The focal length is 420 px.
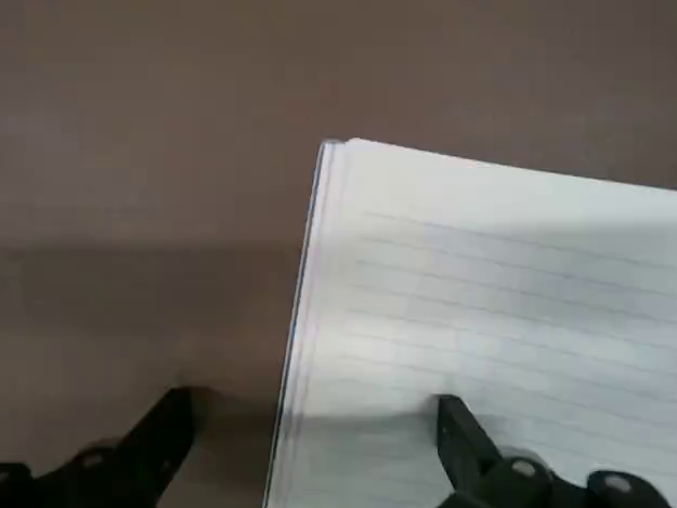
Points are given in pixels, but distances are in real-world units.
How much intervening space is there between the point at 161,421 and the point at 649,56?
0.608 ft

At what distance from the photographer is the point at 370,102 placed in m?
0.137

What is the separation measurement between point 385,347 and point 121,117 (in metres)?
0.115

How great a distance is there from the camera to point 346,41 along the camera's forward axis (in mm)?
136

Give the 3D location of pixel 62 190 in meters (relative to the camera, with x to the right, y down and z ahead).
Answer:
(-0.093, -0.022, 0.141)

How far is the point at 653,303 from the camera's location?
13.2 cm

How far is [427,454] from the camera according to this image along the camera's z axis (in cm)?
13.8

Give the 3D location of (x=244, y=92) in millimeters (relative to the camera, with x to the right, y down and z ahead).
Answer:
(-31, -53, 138)

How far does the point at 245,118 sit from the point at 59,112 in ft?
0.206

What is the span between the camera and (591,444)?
0.135 m

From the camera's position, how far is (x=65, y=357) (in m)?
0.145

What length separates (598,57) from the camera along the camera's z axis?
0.134 metres

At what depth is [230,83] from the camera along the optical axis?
0.138 metres

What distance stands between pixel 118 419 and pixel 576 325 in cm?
15.8

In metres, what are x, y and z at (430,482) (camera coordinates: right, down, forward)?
(0.031, 0.077, 0.139)

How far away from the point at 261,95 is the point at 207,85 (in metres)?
0.018

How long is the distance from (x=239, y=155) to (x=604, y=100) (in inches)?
4.71

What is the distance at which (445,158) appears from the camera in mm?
133
